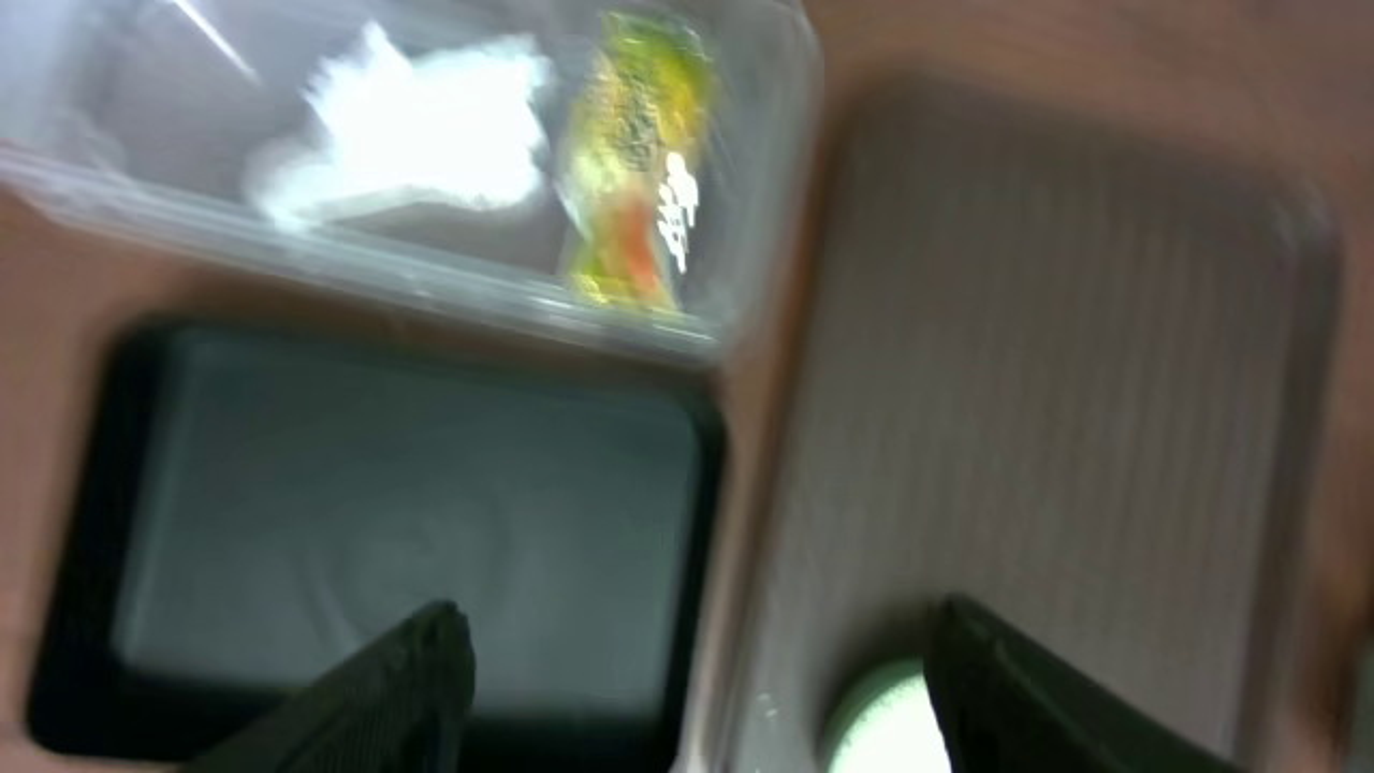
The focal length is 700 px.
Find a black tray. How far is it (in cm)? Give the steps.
Pixel: (335, 484)
Edges: (71, 528), (693, 623)
Size in pixels = √((693 - 71)² + (623 - 528)²) = 629 px
Physical size ≈ 27.5 cm
Distance from the camera = focal length · physical size / size in pixels = 700 · 27.5 / 629 = 30.6 cm
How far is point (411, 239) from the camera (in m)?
0.33
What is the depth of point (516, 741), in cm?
33.1
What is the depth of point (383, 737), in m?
0.07
